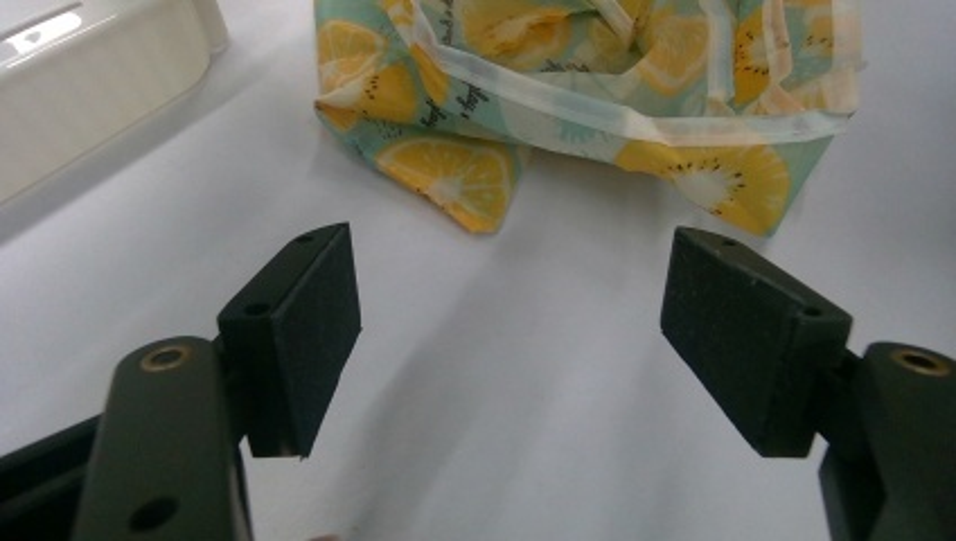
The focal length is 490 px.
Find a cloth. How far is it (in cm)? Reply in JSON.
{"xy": [691, 91], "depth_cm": 15.6}
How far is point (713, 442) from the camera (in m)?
0.146
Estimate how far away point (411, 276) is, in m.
0.161
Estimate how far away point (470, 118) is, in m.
0.150
